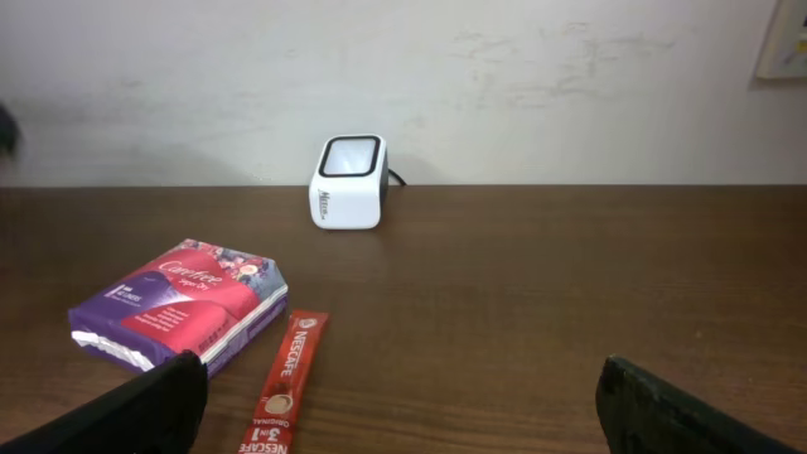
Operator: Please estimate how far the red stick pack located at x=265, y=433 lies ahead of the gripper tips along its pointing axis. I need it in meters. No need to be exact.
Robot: 0.12 meters from the fingertips.
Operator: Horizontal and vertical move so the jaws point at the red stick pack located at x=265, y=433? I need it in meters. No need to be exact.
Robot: Adjust 0.09 meters left and 0.17 meters down.
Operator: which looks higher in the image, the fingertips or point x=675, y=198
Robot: In the image, point x=675, y=198 appears higher than the fingertips.
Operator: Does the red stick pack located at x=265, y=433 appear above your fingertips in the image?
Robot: No.
